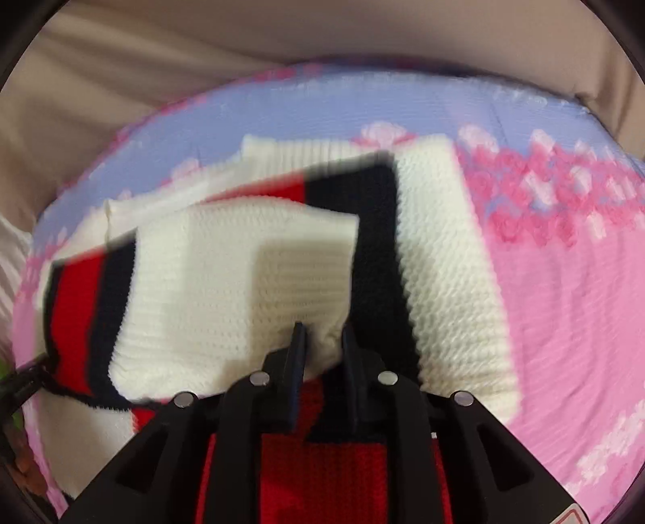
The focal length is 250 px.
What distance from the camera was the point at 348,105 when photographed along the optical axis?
223mm

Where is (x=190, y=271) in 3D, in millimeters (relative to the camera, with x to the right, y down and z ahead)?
(-82, -2, 138)

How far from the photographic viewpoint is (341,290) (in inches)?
4.84

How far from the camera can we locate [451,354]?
9.8 cm

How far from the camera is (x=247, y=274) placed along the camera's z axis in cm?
13.1

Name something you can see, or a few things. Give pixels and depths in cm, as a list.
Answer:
- cream sleeve (242, 282): 13.0 cm

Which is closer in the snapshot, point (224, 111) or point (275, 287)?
point (275, 287)

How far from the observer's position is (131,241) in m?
0.153

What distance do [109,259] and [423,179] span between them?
245mm

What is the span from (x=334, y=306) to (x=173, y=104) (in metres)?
0.499

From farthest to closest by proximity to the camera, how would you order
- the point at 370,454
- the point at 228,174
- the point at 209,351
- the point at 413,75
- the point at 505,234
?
the point at 413,75, the point at 228,174, the point at 505,234, the point at 209,351, the point at 370,454

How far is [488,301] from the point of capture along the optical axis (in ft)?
0.328

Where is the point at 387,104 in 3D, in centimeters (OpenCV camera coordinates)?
(6.6, -17.8, 21.5)

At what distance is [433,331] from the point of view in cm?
10.6

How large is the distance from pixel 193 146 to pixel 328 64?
0.239 metres

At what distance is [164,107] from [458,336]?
0.570 meters

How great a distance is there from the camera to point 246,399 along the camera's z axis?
67 mm

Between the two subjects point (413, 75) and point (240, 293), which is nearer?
point (240, 293)
